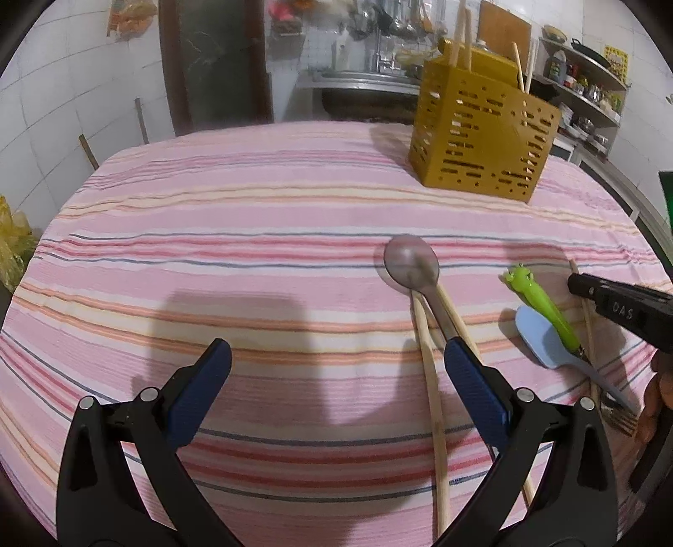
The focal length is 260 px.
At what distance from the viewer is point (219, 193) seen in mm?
220

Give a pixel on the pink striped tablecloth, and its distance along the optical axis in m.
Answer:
(252,252), 0.173 m

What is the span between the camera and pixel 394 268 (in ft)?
0.554

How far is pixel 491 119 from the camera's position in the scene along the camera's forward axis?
0.185 m

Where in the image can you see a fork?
(618, 414)

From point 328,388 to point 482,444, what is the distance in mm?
86

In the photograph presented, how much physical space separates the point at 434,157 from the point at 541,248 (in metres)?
0.137

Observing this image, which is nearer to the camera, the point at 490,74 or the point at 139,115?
the point at 490,74

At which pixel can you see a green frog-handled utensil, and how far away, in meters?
(540,301), 0.142 meters

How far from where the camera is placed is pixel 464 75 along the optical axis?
15.8 centimetres

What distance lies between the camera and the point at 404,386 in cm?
11.8

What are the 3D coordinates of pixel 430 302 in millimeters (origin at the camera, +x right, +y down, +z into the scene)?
(57, 20, 148)

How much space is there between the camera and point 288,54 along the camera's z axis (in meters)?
1.031

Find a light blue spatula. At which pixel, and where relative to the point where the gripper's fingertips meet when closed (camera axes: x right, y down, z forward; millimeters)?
(536, 336), offset (129, 9, -5)

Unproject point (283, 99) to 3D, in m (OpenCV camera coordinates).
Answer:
(-0.303, -0.961, 1.237)

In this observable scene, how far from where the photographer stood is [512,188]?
0.241 metres

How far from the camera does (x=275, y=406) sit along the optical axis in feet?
0.357

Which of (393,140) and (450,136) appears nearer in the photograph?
(450,136)

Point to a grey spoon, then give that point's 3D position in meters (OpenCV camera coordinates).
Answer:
(411, 261), at (0.051, -0.005, 0.173)

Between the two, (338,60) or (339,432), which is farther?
(338,60)

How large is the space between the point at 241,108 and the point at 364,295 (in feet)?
5.167

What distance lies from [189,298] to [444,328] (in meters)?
0.155
